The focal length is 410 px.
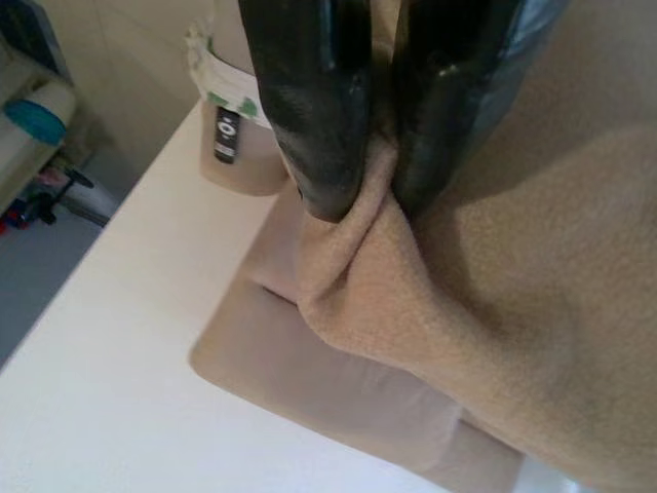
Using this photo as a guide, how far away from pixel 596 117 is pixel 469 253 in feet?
0.133

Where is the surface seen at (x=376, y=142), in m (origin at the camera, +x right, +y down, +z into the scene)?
(0.007, -0.019, 0.071)

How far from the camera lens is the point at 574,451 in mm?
91

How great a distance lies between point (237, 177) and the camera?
0.893 meters

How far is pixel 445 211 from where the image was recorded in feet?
0.301

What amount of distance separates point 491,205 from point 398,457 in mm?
885

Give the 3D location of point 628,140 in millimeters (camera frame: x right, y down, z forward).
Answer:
(64, -25, 89)

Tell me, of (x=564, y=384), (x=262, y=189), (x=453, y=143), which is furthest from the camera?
(x=262, y=189)

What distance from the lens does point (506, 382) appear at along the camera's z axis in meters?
0.084

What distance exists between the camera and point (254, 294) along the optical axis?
0.816 m

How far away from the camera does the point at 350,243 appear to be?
3.20 inches

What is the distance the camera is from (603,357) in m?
0.090

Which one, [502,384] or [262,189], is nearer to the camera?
[502,384]

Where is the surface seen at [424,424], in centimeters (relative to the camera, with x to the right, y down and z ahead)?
(19.1, 36.0, 86.8)

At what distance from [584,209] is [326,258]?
0.183 ft

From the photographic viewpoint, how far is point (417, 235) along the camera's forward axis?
9.3cm

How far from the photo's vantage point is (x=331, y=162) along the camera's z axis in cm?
6.7

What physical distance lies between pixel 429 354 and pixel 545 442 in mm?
35

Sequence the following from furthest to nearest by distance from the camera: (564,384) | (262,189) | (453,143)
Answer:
(262,189)
(564,384)
(453,143)

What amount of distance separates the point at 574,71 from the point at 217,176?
894mm
